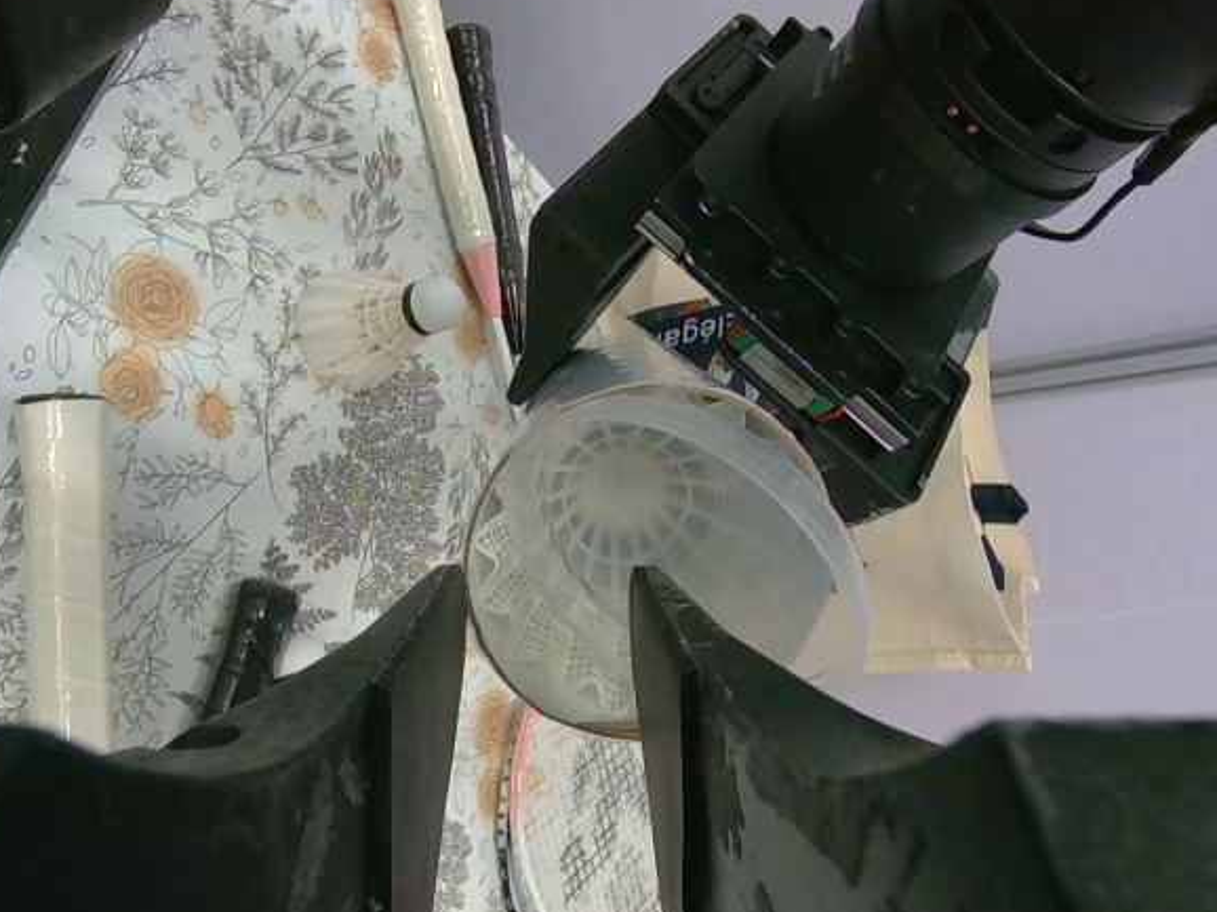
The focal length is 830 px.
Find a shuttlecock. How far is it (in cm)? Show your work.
Position in the image: (363, 323)
Edge pixels: (299, 331), (436, 334)
Span in pixels = √((436 - 299)² + (334 - 331)²) = 137 px
True span ≈ 7.1 cm
Depth = focal length · true span / span in pixels = 830 · 7.1 / 137 = 43.0 cm
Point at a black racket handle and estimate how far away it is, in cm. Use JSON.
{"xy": [470, 41], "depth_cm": 51.4}
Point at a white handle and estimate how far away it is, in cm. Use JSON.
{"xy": [64, 428], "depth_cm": 28.3}
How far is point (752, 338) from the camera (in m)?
0.187
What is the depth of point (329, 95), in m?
0.451
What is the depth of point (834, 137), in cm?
16.9
